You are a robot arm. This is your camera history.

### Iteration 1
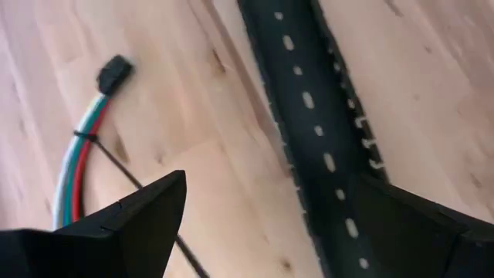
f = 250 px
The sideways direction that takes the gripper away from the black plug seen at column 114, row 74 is right.
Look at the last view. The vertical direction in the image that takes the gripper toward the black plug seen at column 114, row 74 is up.
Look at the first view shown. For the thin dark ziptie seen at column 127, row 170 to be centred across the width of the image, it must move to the right.

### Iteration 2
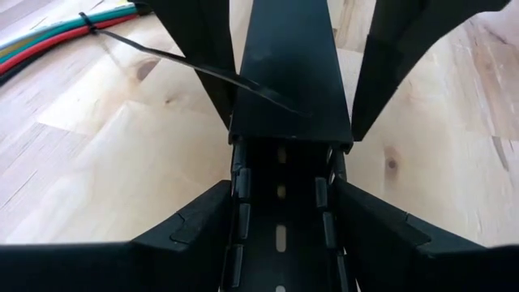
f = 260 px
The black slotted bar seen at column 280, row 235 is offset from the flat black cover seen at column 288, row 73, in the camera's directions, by 0.2 inches left, 2.6 inches down and 1.3 inches back.
